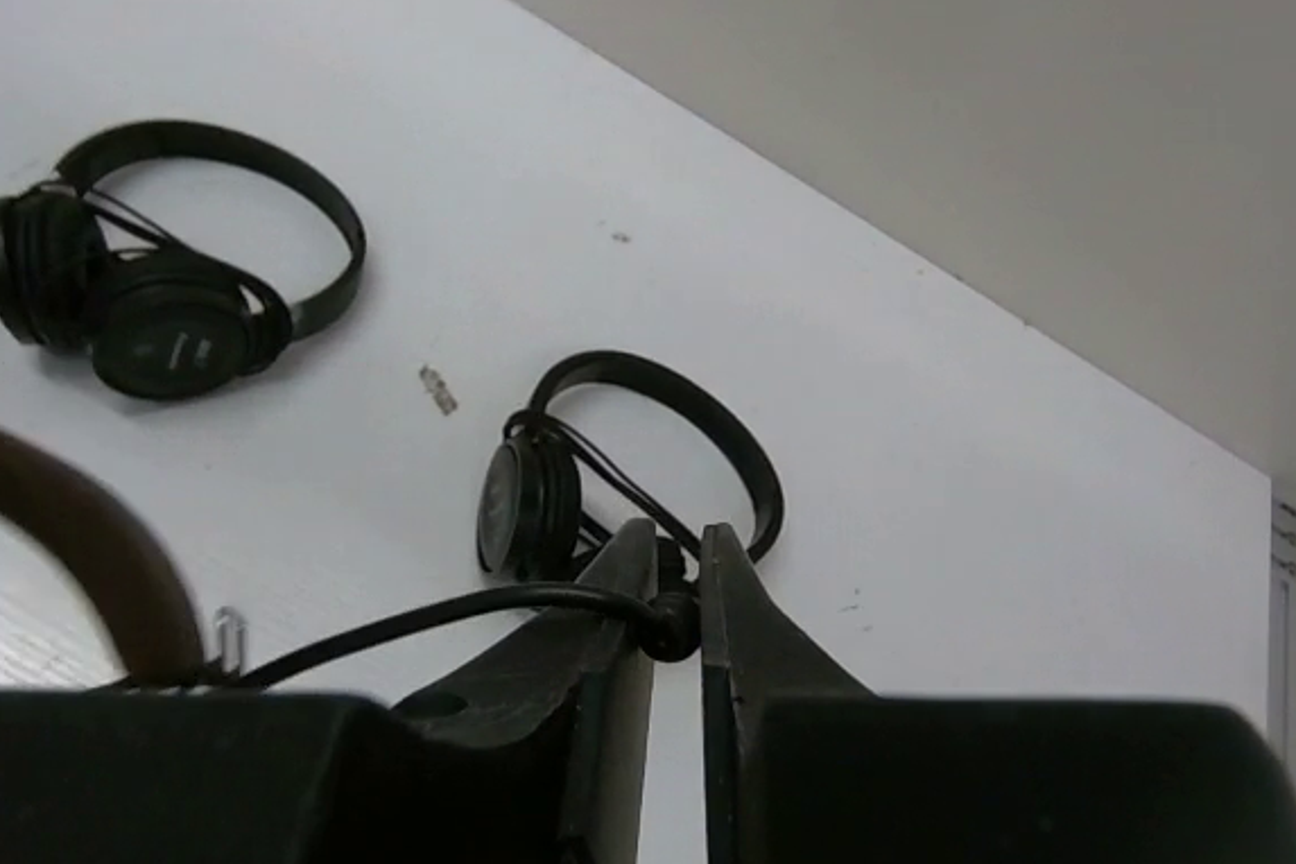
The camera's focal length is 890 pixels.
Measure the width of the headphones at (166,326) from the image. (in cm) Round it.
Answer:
Close to 17 cm.
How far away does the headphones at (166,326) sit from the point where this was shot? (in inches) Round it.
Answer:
Looks like 15 in.
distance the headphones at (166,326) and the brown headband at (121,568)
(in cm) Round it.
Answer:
Just about 25 cm.
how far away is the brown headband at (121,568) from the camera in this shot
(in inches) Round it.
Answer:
Somewhere near 7 in.
